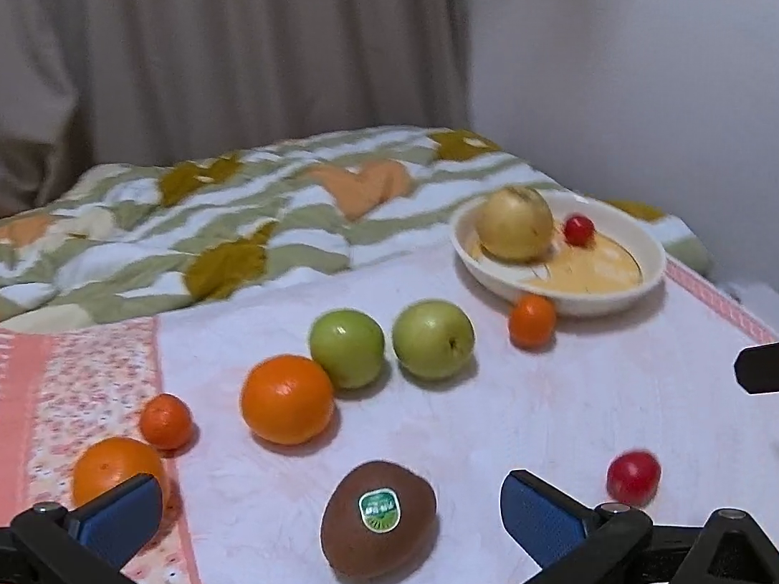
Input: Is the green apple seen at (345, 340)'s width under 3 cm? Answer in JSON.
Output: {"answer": false}
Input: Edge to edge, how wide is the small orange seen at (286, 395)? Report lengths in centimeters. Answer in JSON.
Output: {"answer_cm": 5.6}
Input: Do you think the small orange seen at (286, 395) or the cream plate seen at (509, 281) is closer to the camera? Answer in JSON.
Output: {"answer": "small orange"}
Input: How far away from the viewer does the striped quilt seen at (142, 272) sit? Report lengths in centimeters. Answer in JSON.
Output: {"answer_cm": 86.4}
